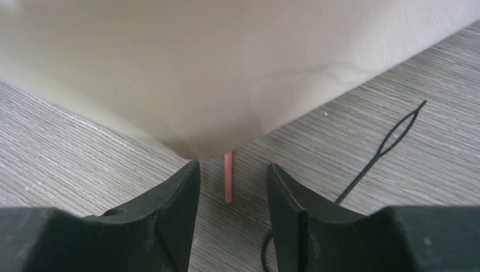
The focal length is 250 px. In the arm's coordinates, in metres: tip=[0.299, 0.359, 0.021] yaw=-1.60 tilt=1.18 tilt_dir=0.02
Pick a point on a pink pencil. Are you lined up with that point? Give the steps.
Pink pencil: at (227, 195)
Spot straight below the gripper: (232, 170)
Error right in the picture ≈ -0.004 m
Error up in the picture ≈ -0.015 m
Picture right, in the arm's axes = (cos(yaw), sin(yaw)) = (cos(-1.60), sin(-1.60)) = (-0.029, -1.000)
Picture up, in the arm's axes = (-sin(yaw), cos(yaw)) = (1.000, -0.029)
Move = error right × picture right + error up × picture up = -0.004 × (-0.029, -1.000) + (-0.015) × (1.000, -0.029) = (-0.015, 0.004) m
Goal = tip + move = (0.299, 0.359) + (-0.015, 0.004) = (0.284, 0.363) m
Distance to move = √((-0.015)² + 0.004²) = 0.016 m
Lined up (within 0.02 m)? 0.016 < 0.02, so yes
